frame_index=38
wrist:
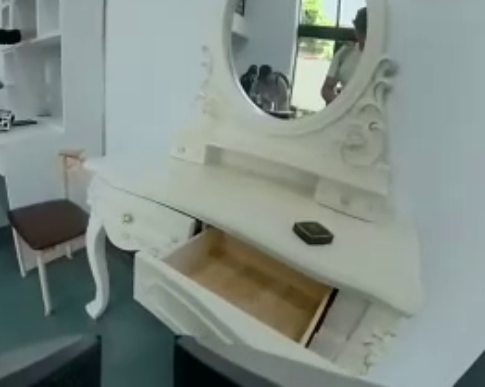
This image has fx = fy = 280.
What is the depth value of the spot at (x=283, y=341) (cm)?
~39.8 cm.
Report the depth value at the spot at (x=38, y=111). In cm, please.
~158.2 cm.
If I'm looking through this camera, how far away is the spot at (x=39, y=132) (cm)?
~117.5 cm.
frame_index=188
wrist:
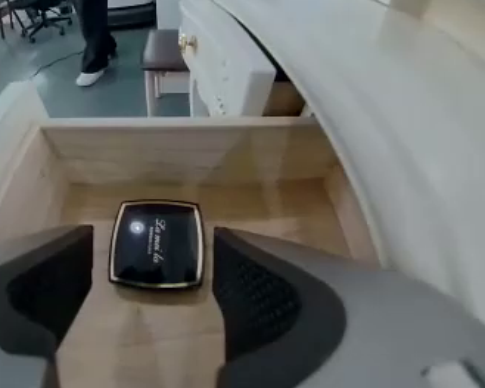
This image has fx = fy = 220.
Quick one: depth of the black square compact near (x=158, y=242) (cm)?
~15.1 cm.
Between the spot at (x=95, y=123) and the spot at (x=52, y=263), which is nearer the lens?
The spot at (x=52, y=263).
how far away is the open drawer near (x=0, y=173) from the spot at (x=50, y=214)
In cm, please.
~6.0 cm.
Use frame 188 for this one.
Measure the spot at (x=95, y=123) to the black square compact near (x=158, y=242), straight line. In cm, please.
~9.4 cm.
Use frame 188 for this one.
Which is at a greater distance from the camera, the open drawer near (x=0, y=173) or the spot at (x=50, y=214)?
The spot at (x=50, y=214).
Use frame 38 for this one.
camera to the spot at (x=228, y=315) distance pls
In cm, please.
~41.7 cm.
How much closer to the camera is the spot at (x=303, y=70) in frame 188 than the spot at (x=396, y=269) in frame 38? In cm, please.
47.5 cm.
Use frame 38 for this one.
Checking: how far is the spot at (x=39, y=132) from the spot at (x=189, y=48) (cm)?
~88.7 cm.
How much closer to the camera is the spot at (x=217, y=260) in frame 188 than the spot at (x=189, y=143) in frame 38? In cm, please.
88.1 cm.
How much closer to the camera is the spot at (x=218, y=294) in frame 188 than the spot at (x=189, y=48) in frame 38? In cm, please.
93.5 cm.
